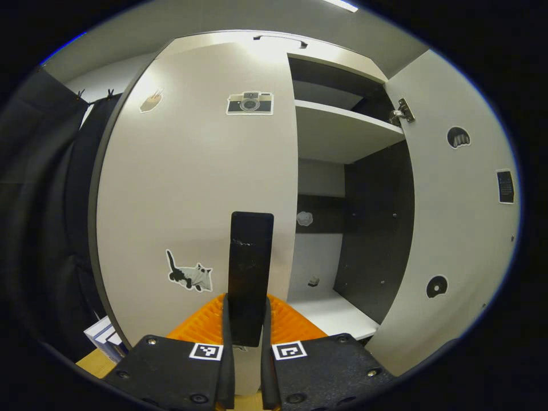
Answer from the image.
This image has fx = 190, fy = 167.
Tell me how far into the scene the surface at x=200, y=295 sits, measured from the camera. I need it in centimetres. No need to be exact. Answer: 16
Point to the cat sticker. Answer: x=189, y=272
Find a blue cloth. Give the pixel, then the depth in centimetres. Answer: Can't see any blue cloth
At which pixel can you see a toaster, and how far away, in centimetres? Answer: Toaster not found
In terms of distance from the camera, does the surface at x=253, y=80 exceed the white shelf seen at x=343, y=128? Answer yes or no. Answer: No
